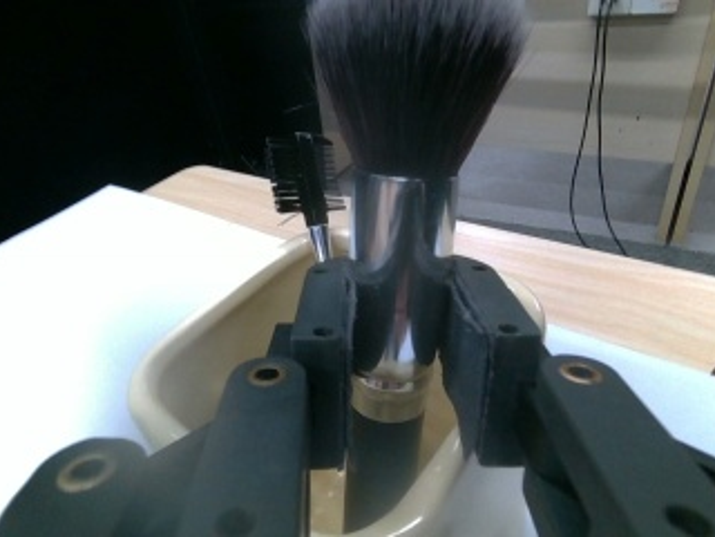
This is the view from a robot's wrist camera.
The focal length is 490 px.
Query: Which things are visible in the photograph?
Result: A large makeup brush, a small black comb-like brush, a cream container, a table, a white sheet-like surface, black cables and a gripper.
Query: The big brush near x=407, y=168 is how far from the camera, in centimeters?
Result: Approximately 7.8 cm
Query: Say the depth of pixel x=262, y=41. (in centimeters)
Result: Approximately 118.7 cm
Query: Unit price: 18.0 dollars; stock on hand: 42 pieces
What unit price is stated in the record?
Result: The stated unit price is 18.0 dollars.
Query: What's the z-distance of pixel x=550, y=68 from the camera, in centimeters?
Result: Approximately 119.5 cm
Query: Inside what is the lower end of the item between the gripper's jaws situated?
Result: It is situated inside a cream-coloured container.
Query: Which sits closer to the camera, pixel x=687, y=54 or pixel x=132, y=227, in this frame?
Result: Pixel x=132, y=227
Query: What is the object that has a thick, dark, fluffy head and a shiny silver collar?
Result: It is a large makeup brush.
